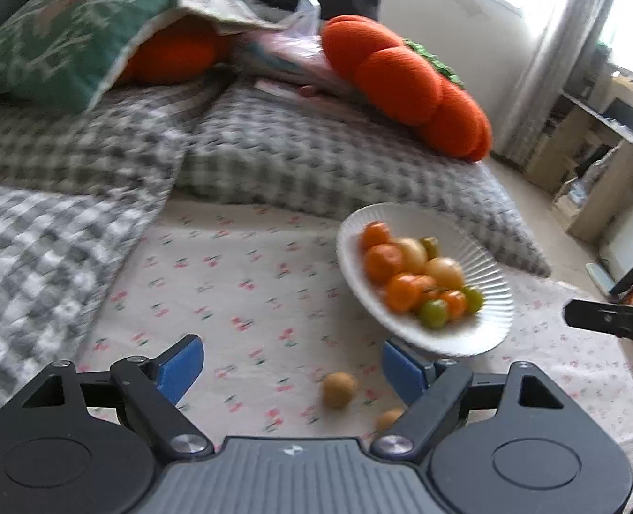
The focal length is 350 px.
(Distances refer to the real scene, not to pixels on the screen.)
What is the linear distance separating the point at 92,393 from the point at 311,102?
518mm

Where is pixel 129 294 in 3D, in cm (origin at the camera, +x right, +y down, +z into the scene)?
(-16.4, 3.3, 27.5)

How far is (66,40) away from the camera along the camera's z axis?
276 mm

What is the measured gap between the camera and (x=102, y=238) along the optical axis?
258 millimetres

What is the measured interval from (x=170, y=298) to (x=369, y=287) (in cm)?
18.3

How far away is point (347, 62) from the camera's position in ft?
1.566

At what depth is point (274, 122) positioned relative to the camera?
437 millimetres

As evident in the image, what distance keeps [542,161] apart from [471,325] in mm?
2293

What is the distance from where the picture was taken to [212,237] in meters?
0.352

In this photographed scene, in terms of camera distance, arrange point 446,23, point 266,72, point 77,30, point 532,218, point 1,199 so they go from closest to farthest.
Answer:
point 1,199, point 77,30, point 266,72, point 532,218, point 446,23

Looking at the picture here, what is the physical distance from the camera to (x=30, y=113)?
0.323m

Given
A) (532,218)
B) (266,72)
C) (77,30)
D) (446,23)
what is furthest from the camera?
(446,23)

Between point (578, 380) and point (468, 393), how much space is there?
1.459 ft

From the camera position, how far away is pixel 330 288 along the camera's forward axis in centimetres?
35.2

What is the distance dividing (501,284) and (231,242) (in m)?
0.311

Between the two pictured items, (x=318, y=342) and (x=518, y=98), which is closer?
(x=318, y=342)

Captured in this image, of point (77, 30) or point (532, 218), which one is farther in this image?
point (532, 218)

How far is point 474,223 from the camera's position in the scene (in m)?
0.459

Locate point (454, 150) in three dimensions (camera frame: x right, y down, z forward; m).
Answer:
(0.224, -0.171, 0.515)

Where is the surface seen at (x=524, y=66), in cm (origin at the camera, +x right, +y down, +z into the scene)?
(147.0, -131.8, 184.5)

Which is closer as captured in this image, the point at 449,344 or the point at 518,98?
the point at 449,344

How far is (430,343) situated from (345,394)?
0.087 m

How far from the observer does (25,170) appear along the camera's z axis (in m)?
0.295
